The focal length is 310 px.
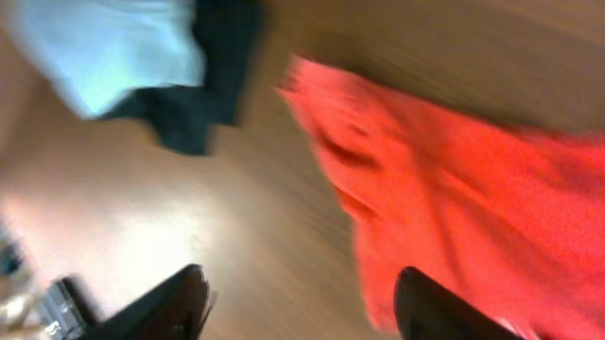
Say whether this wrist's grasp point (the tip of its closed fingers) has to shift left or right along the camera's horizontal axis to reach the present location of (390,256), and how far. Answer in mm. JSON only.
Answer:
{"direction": "right", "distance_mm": 86}

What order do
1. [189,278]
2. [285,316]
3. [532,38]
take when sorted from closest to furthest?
[189,278] < [532,38] < [285,316]

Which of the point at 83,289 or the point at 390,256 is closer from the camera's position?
the point at 390,256

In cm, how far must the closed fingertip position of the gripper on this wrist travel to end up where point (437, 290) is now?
4.0

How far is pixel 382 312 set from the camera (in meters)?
0.29

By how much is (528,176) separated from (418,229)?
10.0 cm

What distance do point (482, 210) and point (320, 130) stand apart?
0.17 meters

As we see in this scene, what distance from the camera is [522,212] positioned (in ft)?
0.83

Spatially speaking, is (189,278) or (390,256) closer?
(189,278)

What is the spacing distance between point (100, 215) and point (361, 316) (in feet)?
1.33

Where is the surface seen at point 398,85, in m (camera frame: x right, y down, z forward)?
(0.100, -0.085, 0.310)

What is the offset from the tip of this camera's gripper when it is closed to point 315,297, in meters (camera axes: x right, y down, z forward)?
(0.016, 0.098, 0.219)

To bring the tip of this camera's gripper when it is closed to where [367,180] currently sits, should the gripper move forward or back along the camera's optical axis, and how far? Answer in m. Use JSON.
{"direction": "forward", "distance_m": 0.205}

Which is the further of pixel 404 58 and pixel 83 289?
pixel 83 289

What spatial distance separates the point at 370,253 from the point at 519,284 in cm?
12.2

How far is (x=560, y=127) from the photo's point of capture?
252mm

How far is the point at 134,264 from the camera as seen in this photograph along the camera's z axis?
0.42 metres

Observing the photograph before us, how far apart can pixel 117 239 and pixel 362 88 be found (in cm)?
39.7

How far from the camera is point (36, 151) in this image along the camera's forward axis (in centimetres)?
55.6

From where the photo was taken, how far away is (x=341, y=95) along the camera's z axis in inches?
12.79

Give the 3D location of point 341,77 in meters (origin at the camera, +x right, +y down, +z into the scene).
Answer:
(0.044, -0.097, 0.325)

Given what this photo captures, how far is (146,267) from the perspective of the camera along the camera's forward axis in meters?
0.41

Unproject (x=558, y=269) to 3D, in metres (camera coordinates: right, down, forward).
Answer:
(0.203, 0.079, 0.239)

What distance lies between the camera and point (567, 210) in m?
0.24

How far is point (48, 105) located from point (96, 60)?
29.0 cm

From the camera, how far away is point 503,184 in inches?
10.21

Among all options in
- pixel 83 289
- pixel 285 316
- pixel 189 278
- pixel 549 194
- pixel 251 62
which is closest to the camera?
pixel 189 278
